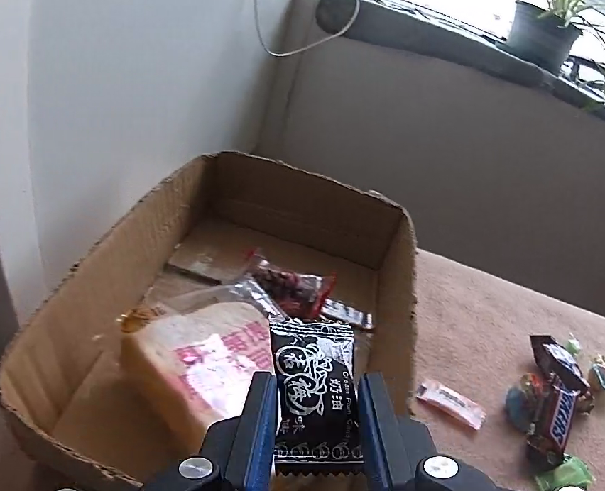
How far is the spot at pixel <338, 155> from where the picture was taken? 81.9 cm
Looking at this photo, what's the depth of the spot at pixel <527, 86>? 67.4 cm
depth from camera for the spot at pixel <323, 379> 11.9 cm
Tell me which of the spot at pixel <264, 403> and the spot at pixel <283, 3> is more distant from the lens. the spot at pixel <283, 3>
How far off is the spot at pixel <497, 337> from whoever took this picture? 33.3 cm
How far is the spot at pixel <552, 433> from me, looking through this camera? 23.4 cm
